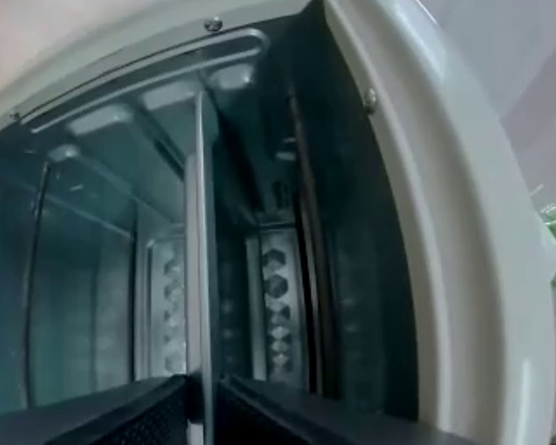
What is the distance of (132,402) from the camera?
0.06m

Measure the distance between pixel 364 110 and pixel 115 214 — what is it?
0.810ft

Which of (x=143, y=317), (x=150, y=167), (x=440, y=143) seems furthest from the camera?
(x=143, y=317)

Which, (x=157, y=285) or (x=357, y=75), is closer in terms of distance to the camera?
(x=357, y=75)

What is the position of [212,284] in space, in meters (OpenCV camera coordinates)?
(-0.026, 0.026, 0.104)

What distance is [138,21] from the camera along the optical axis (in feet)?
0.28

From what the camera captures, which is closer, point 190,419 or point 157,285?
point 190,419

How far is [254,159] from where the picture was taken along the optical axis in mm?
172

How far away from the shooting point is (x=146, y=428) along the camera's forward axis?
61 millimetres

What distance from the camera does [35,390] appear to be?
11.3 cm

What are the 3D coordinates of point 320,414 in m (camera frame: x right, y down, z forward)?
(0.016, 0.057, 0.069)

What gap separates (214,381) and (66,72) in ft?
0.50

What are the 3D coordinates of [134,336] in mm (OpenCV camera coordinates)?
(-159, 131, 251)

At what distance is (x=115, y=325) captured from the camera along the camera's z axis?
0.23 m

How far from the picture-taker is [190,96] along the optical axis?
0.425ft

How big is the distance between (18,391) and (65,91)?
197 millimetres

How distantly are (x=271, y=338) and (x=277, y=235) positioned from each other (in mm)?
109

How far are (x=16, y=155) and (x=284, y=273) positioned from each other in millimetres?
258

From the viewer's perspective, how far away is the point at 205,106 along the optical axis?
0.13 meters

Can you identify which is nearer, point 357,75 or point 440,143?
point 440,143

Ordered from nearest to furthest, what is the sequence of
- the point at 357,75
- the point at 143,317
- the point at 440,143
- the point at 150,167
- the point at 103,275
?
the point at 440,143, the point at 357,75, the point at 150,167, the point at 103,275, the point at 143,317

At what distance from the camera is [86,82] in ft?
0.31

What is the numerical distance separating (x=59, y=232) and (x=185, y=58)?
17.8 centimetres
